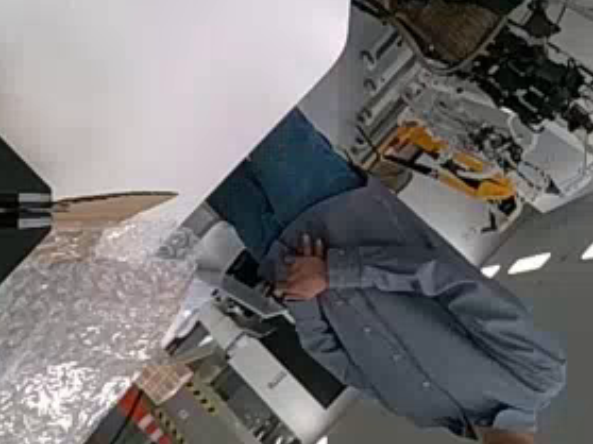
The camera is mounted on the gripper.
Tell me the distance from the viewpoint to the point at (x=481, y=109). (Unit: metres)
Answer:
Roughly 4.411 m
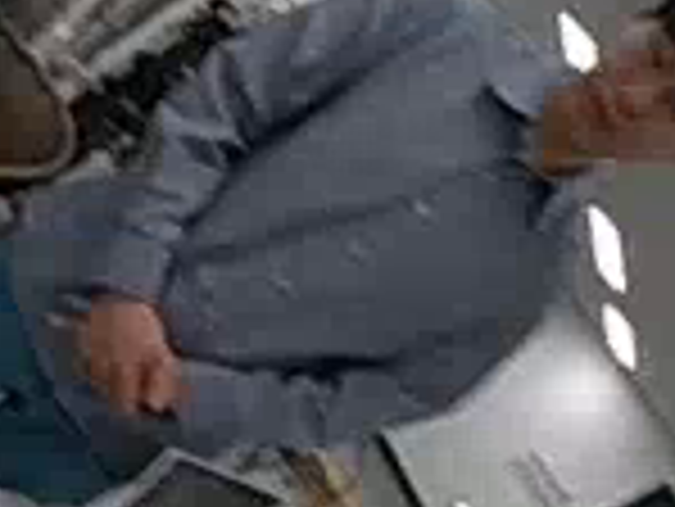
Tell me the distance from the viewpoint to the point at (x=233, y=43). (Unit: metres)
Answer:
Roughly 1.121 m
